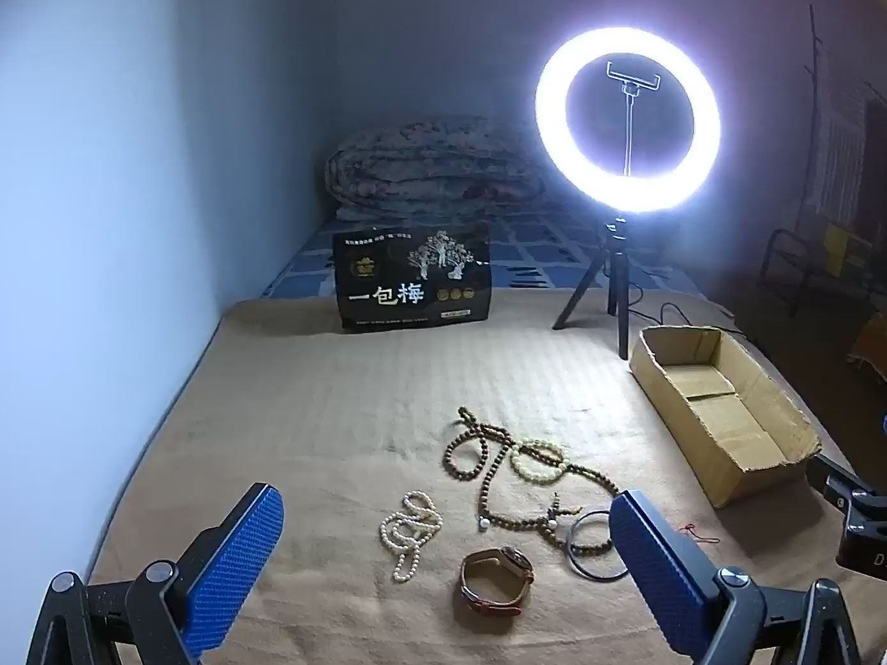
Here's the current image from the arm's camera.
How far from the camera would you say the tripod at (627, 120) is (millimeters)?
389

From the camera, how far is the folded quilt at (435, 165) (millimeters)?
1121

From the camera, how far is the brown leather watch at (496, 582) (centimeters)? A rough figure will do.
29

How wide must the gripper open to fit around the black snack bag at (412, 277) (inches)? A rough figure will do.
6

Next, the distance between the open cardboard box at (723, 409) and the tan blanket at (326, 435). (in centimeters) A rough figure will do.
52

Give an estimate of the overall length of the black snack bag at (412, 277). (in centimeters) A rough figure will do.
24

